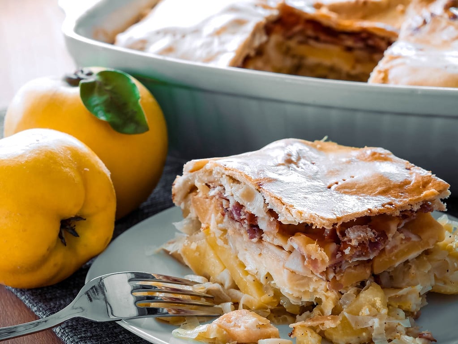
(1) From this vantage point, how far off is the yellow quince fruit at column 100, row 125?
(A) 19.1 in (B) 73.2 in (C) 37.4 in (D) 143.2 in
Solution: (A) 19.1 in
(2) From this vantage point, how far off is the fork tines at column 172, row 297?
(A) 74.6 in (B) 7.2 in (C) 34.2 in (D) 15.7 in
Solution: (D) 15.7 in
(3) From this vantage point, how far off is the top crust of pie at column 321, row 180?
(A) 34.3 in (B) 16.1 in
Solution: (B) 16.1 in
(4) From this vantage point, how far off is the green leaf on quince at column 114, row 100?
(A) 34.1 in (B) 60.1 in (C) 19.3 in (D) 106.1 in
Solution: (C) 19.3 in
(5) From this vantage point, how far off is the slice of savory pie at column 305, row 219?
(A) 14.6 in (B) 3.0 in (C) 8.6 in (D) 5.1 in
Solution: (A) 14.6 in
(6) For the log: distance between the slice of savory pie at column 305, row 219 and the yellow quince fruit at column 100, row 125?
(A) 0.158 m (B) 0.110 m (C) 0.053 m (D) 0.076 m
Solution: (A) 0.158 m
